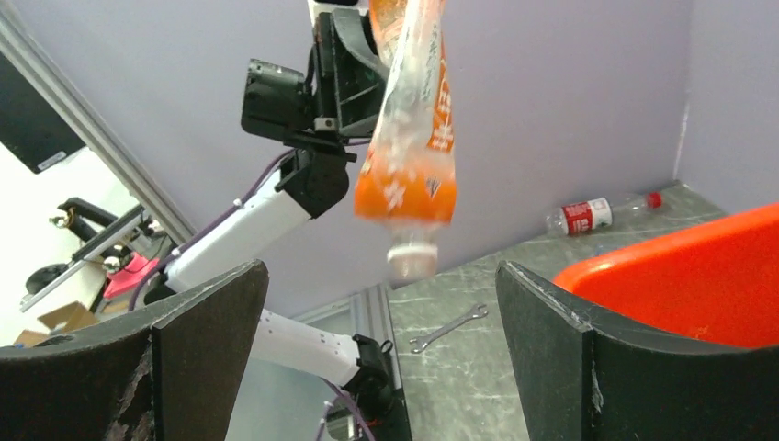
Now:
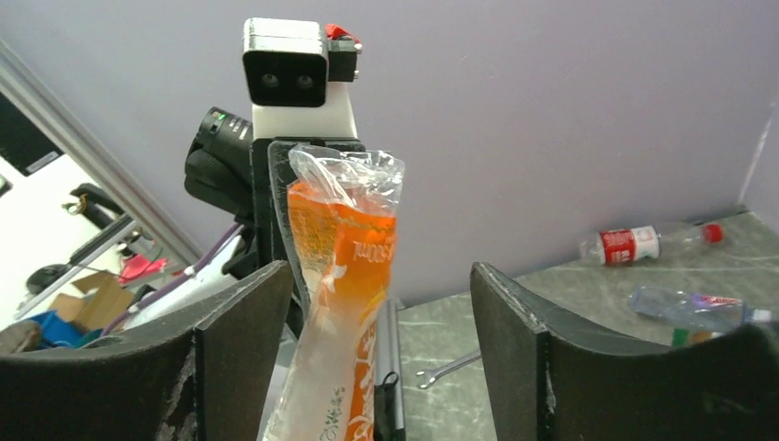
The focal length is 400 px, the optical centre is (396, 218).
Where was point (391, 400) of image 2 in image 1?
[389, 365]
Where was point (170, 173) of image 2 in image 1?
[180, 162]
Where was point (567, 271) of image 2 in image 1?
[536, 244]
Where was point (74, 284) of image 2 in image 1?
[40, 319]
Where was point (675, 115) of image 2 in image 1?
[613, 101]
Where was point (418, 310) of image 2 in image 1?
[406, 289]
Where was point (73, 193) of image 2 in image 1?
[61, 207]
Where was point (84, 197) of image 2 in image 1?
[71, 210]
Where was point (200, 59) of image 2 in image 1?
[214, 56]
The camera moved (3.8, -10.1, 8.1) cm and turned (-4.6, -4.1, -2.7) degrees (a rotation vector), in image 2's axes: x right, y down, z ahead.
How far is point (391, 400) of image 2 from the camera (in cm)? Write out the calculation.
Match in image 1: (389, 365)
Lens distortion: small
Without the rotation = (389, 365) rotated by (4.6, 4.1, 2.7) degrees = (411, 330)
Parallax in y = 330 - 400 = -70 px
Pixels from centre = 330 - 218 = 112 px
Depth = (focal length * move down - pixels from centre * move ahead) / parallax = (400 * (-10.1) - 112 * 8.1) / (-70) = (-4040 - 907.2) / (-70) = -4947.2 / (-70) = 70.7 cm
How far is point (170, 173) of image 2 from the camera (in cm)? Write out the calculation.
Match in image 1: (180, 162)
Lens distortion: small
Without the rotation = (180, 162) rotated by (4.6, 4.1, 2.7) degrees = (216, 122)
Parallax in y = 122 - 173 = -51 px
Pixels from centre = 122 - 218 = -96 px
Depth = (focal length * move down - pixels from centre * move ahead) / parallax = (400 * (-10.1) - (-96) * 8.1) / (-51) = (-4040 - (-777.6)) / (-51) = -3262.4 / (-51) = 64.0 cm
